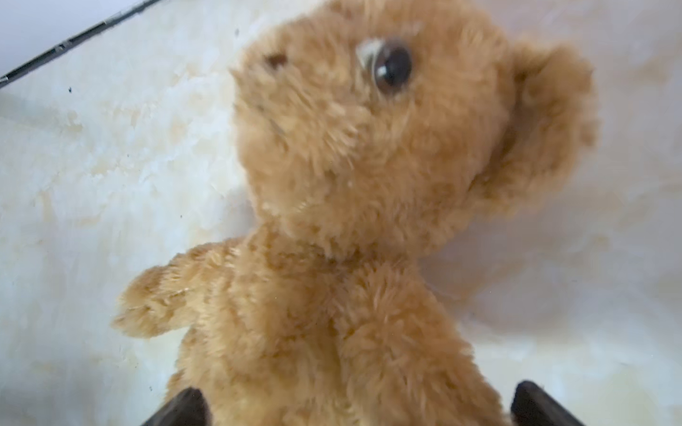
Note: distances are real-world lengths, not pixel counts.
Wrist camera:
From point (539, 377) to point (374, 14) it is 15.8 cm.
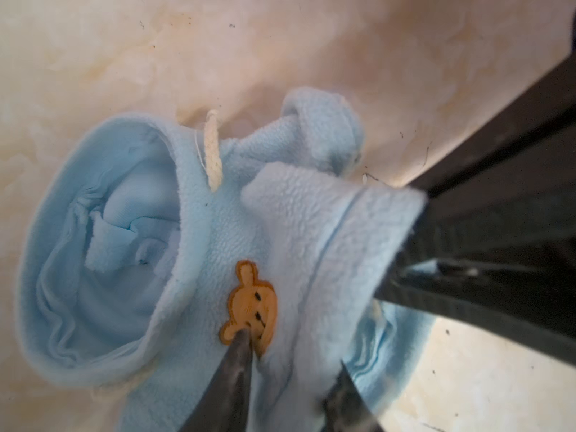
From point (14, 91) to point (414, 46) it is 24.1 cm.
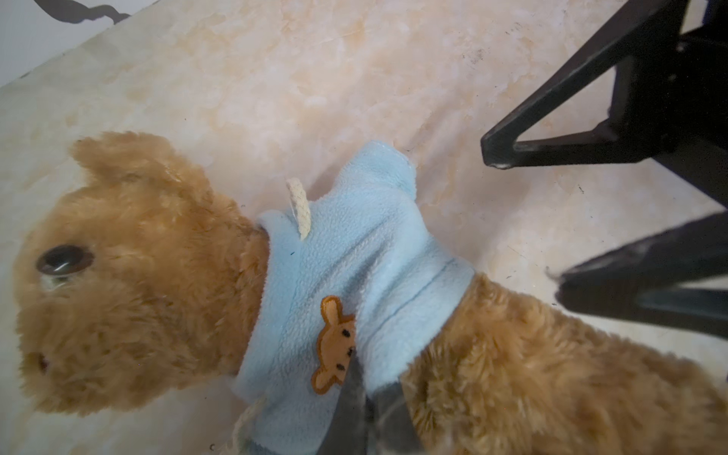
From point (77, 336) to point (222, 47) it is 34.1 cm.
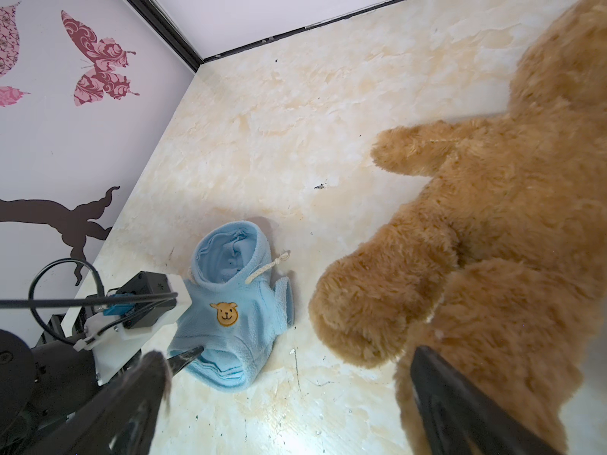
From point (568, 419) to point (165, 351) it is 40.9 cm.
